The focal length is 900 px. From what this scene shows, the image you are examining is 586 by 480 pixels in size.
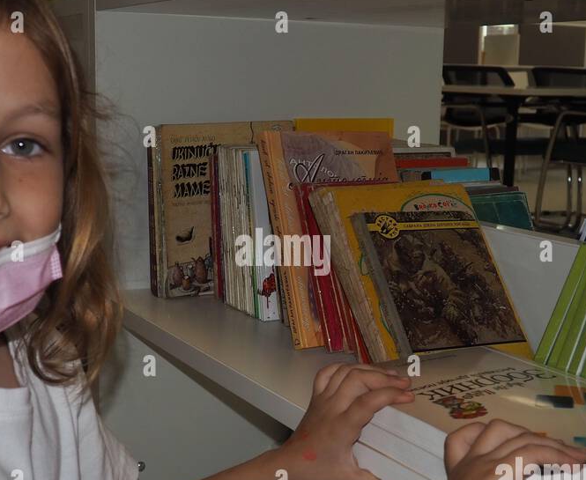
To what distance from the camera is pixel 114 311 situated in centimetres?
125

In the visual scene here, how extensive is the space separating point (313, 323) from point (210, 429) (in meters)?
0.48

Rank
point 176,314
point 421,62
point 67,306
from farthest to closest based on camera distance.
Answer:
point 421,62 → point 176,314 → point 67,306

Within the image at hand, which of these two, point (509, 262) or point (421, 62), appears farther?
point (421, 62)

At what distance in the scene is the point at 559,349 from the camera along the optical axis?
91 centimetres

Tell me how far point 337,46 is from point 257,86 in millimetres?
155

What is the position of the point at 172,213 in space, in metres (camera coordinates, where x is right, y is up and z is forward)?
(-0.18, 0.04, 1.35)

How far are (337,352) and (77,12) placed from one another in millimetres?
707

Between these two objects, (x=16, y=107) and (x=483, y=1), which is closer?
(x=16, y=107)

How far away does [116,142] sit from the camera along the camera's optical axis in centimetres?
135

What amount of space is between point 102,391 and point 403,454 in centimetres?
75

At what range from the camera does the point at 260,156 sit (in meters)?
1.19

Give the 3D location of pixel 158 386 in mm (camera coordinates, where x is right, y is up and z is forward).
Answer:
(-218, -236, 1437)

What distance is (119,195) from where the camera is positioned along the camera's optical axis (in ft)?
4.55

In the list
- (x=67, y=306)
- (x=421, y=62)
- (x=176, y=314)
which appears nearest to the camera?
(x=67, y=306)

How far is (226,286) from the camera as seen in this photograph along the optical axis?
52.1 inches

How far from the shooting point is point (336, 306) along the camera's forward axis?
1.07 meters

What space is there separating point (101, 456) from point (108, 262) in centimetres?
38

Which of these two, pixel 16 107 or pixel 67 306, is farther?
pixel 67 306

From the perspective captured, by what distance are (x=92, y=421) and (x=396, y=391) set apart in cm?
40

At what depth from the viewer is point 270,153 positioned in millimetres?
1163

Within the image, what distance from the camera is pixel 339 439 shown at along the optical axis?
805 millimetres

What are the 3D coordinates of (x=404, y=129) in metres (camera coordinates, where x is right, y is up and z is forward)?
(0.19, 0.19, 1.57)
